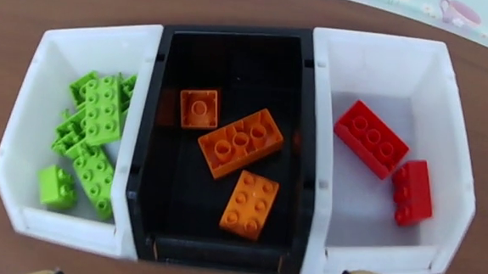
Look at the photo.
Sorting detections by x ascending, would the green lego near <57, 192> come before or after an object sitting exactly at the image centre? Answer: before
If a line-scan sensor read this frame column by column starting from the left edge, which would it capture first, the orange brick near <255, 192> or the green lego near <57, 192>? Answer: the green lego
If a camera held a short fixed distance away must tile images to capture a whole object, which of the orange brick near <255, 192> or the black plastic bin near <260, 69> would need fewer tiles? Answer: the orange brick
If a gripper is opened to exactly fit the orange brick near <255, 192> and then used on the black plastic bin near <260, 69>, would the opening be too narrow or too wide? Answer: too narrow
